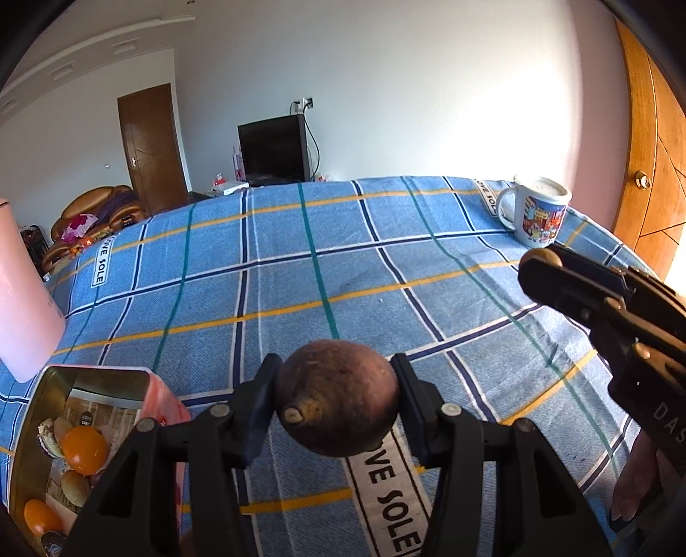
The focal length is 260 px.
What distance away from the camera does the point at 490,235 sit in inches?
13.15

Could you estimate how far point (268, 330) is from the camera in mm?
210

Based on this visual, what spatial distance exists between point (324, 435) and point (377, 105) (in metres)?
1.41

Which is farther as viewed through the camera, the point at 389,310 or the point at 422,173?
the point at 422,173

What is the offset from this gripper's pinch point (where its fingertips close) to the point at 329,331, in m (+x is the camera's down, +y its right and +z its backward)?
(-0.004, -0.005, -0.077)

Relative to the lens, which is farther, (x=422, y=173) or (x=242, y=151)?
(x=242, y=151)

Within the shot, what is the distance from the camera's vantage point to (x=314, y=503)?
0.343 ft

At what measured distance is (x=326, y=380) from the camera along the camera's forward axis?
0.08 metres

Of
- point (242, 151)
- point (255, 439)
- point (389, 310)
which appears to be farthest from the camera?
point (242, 151)

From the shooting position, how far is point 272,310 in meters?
0.23

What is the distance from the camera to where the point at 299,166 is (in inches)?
56.95

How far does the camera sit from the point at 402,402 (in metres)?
0.09

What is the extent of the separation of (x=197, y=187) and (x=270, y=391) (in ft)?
13.94

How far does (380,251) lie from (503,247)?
182 mm

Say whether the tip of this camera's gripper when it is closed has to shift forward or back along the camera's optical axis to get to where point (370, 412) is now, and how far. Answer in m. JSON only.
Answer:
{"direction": "back", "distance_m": 0.049}

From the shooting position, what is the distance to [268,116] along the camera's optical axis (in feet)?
5.36

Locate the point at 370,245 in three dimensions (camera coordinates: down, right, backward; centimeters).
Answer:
(-5.6, 4.1, -30.5)

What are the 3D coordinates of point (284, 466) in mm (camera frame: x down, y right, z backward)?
(97, -29, -122)

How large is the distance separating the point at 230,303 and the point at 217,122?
2926 mm

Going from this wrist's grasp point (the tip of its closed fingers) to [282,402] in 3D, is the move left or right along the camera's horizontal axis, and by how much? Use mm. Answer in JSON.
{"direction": "left", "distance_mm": 19}

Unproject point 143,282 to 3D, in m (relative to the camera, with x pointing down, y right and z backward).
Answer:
(-0.014, -0.240, -0.265)

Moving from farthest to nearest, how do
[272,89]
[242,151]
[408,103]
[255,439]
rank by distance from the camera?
[242,151] → [272,89] → [408,103] → [255,439]

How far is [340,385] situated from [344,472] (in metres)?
0.08

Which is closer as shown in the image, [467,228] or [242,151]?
[467,228]

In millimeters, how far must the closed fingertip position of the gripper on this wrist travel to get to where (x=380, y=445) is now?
59

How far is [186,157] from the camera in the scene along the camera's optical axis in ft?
10.70

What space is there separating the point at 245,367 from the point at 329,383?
11.8 cm
